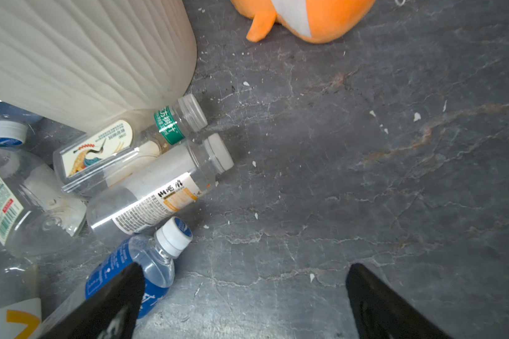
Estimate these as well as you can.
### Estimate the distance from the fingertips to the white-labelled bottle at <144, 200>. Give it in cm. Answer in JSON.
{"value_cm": 14.3}

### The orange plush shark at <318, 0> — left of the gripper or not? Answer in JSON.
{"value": false}

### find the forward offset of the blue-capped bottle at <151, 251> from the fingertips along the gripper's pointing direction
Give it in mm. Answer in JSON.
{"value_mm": 74}

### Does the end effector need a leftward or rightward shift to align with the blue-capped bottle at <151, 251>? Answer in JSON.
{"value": "left"}

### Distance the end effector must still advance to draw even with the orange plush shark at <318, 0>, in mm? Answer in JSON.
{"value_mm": 192}

